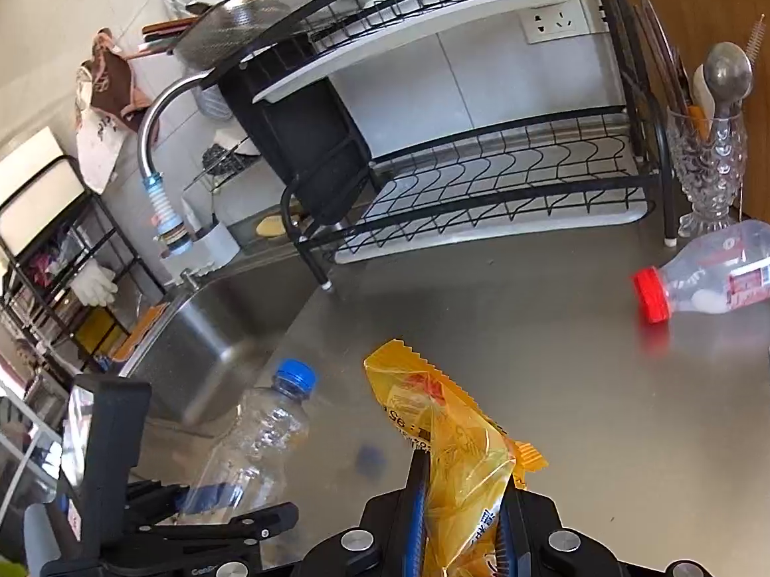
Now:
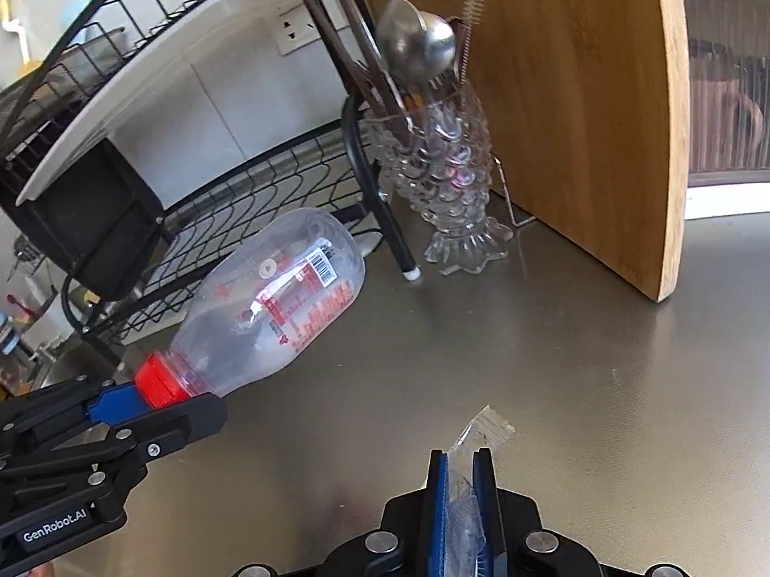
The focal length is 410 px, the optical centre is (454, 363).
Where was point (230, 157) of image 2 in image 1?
[457, 122]
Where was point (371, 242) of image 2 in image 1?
[641, 209]
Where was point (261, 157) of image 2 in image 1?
[493, 128]
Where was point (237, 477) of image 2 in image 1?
[527, 376]
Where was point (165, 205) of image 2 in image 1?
[376, 153]
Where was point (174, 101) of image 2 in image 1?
[409, 59]
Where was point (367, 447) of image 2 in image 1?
[664, 357]
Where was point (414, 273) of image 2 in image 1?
[673, 242]
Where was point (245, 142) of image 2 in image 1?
[476, 112]
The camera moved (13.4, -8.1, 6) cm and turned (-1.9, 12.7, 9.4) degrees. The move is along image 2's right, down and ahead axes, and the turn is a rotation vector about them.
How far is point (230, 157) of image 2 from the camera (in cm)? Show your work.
Same point in image 1: (457, 122)
Lens distortion: too large to triangulate
Depth ≈ 44.2 cm
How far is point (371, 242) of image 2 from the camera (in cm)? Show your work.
Same point in image 1: (641, 209)
Lens distortion: too large to triangulate
Depth ≈ 30.4 cm
